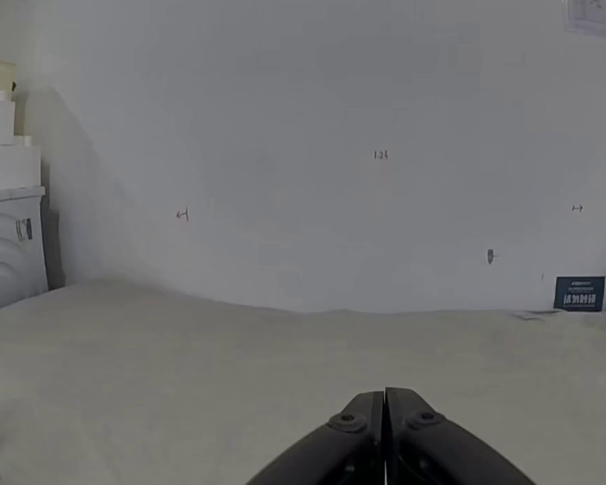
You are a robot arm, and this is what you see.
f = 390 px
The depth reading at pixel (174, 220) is 1304 millimetres.
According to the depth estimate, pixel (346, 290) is 1192 millimetres from the camera.
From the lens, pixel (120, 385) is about 695 millimetres away.
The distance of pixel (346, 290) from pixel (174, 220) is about 619 millimetres.
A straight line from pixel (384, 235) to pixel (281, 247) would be 319 millimetres long.
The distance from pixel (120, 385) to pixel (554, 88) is 1338 millimetres.
